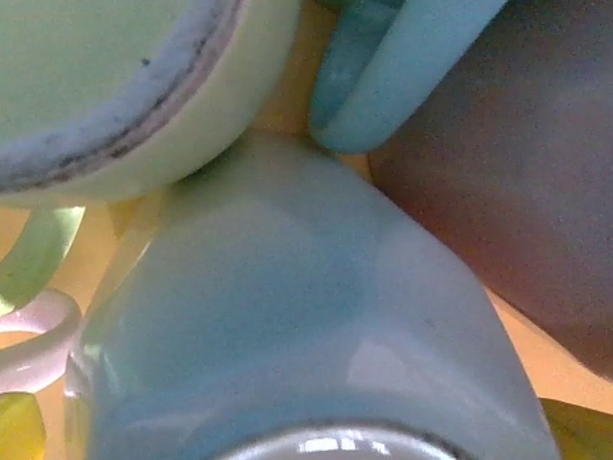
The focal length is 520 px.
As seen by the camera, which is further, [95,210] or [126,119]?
[95,210]

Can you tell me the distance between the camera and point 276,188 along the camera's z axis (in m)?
0.086

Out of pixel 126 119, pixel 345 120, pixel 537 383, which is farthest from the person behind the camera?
pixel 537 383

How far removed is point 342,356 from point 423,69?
54mm

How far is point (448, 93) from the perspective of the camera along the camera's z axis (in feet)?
0.361

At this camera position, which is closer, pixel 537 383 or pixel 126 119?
pixel 126 119

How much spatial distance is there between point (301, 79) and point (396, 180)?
45mm

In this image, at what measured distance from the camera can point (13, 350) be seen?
11.2cm

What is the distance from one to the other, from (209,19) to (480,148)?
65 millimetres

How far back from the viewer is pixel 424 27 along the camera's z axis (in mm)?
81

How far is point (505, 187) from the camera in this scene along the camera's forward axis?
0.303 feet

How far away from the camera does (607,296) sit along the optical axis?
0.257 feet

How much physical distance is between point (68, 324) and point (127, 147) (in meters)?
0.094

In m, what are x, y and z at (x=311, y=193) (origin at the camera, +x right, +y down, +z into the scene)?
(0.001, -0.006, 0.084)

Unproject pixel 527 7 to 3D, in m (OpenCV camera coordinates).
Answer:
(0.042, -0.043, 0.102)

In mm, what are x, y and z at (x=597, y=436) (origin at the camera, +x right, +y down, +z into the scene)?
(41, 30, 76)

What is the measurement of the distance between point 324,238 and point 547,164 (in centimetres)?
4.0

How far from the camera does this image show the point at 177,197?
9.1 centimetres

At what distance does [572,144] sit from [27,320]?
0.427 feet

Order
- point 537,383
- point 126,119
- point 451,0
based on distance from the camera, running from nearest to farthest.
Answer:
point 126,119 → point 451,0 → point 537,383

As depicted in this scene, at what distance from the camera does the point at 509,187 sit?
9.1cm

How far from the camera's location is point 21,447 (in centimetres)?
8.3

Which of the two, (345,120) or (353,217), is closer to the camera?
(353,217)
